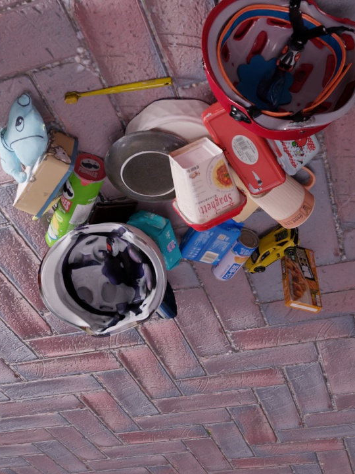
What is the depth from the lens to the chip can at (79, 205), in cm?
121.1
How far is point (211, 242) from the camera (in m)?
1.26
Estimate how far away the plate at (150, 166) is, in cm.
110.0
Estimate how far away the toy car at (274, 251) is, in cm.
128.5
